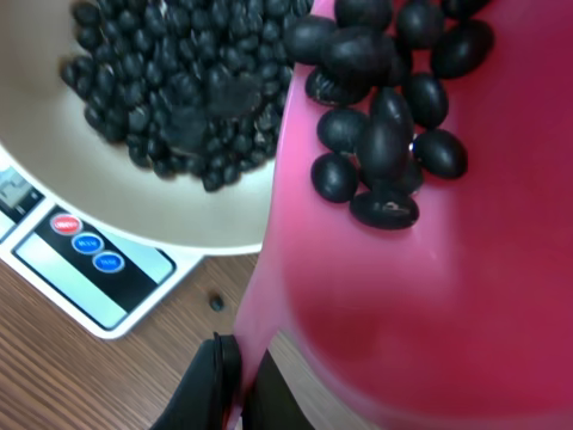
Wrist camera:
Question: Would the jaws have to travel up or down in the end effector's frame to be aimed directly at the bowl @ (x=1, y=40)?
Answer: Go up.

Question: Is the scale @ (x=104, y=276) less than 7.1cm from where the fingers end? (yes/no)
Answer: No.

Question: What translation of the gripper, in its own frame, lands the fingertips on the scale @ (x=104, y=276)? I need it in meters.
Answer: It's 0.070m left, 0.044m down and 0.101m forward.

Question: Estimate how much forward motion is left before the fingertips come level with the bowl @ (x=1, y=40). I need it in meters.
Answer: The bowl @ (x=1, y=40) is 0.072m ahead.

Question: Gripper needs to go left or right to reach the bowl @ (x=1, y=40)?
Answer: Left.

